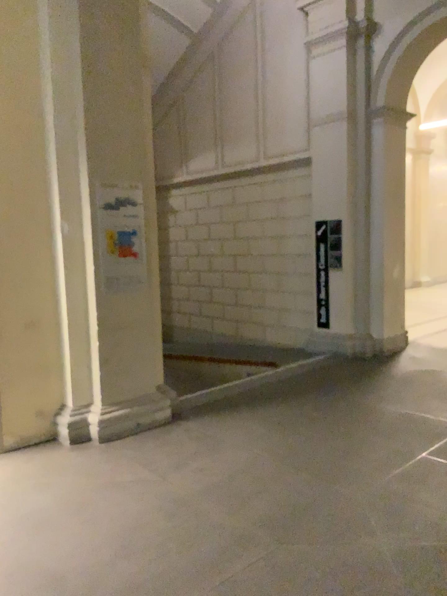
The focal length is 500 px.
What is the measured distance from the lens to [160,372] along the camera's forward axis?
4566 millimetres

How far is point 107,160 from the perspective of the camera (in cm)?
403

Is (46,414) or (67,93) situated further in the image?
(46,414)

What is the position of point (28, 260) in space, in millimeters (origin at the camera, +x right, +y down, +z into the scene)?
(-1535, -277, 3924)

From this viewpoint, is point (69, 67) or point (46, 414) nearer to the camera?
point (69, 67)

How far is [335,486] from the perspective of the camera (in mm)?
3143

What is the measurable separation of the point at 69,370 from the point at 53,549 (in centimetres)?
177

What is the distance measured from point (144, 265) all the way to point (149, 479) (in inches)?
68.5

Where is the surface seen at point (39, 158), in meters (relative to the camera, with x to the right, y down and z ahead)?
(-1.44, -1.07, 3.91)

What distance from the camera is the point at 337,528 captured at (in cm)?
269

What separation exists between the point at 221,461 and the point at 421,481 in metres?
1.32

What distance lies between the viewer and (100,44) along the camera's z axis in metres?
3.93

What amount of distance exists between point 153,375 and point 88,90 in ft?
7.84

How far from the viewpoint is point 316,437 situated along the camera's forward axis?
391cm

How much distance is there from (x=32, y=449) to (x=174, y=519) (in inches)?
62.7

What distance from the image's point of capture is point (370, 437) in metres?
3.88

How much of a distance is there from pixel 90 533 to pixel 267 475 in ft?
3.87

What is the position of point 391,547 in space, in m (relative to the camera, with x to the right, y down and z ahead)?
(0.84, 1.26, 2.52)

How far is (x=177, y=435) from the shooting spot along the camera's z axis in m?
4.07

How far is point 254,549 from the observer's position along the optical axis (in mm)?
2541
